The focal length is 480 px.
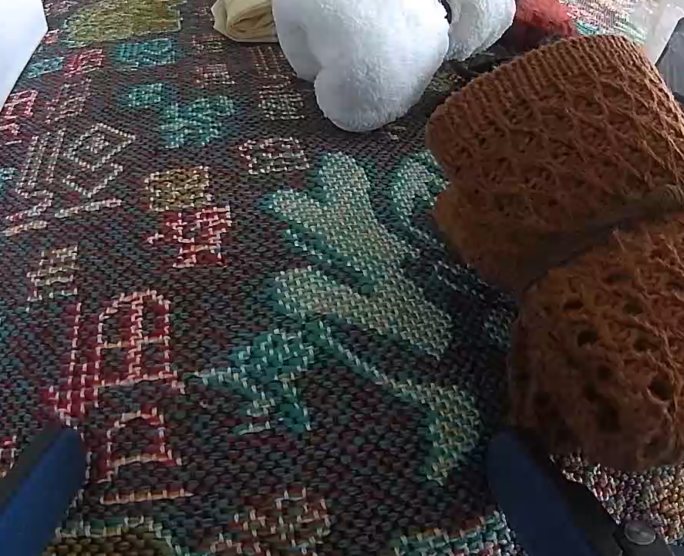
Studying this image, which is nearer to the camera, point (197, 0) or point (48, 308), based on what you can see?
point (48, 308)

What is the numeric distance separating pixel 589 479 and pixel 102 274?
156 millimetres

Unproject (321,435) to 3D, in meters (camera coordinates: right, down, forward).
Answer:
(-0.004, 0.039, 0.112)

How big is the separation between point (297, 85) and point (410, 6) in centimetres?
7.0

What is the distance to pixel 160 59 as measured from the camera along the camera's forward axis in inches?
8.66

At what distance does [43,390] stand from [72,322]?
23 millimetres

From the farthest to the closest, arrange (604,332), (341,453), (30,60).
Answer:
1. (30,60)
2. (341,453)
3. (604,332)

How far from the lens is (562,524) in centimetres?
7.3

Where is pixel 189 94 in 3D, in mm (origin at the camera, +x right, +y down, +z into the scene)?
(-68, -85, 200)

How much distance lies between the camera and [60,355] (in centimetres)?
11.5

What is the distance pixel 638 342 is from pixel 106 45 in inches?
11.36

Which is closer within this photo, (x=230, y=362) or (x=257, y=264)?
(x=230, y=362)

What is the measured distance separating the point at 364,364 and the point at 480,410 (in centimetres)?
3.4

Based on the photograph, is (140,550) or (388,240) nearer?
(140,550)

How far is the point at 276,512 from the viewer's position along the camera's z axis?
0.326 ft

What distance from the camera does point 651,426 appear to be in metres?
0.07

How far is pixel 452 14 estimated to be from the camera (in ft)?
0.63

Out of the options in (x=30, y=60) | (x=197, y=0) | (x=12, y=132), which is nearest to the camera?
(x=12, y=132)

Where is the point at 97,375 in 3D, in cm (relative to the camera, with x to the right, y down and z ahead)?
(-6.5, 2.6, 11.3)

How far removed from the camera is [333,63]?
15.7 centimetres

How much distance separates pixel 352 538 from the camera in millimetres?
97

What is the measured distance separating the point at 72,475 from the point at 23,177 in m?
0.13

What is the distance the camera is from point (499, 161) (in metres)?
0.11
